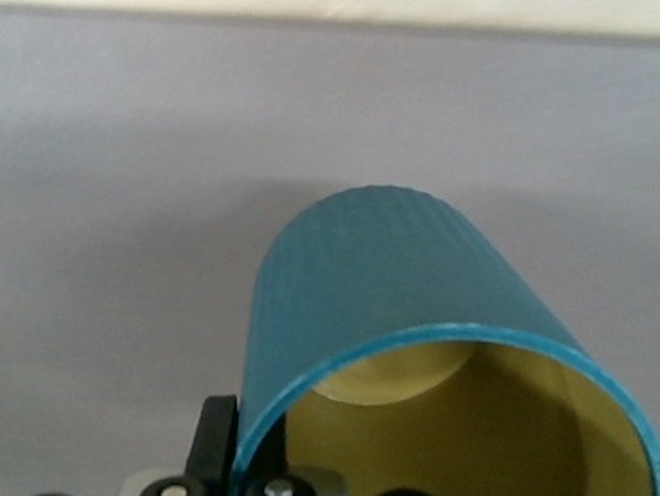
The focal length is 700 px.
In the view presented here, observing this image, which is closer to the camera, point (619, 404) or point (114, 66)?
point (619, 404)

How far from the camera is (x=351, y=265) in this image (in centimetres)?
16.2

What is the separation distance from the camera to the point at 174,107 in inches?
11.26

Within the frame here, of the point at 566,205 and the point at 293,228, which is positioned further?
the point at 566,205

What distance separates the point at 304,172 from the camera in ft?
0.947

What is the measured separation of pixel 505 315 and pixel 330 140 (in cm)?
16.1

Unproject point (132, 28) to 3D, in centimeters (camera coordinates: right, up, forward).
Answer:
(-8.1, 9.1, 27.7)

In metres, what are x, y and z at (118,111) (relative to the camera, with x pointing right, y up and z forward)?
(-0.090, 0.058, 0.289)

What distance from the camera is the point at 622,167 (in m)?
0.282

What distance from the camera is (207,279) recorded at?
0.987 ft

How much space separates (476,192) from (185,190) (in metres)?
0.121

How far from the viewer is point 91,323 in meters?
0.309

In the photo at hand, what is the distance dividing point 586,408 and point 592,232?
129 millimetres

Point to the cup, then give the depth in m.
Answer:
(431,377), 0.235 m

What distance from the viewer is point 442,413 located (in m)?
0.224

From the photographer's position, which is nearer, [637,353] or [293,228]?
[293,228]

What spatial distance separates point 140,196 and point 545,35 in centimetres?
17.7

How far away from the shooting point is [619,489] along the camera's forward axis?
0.157m
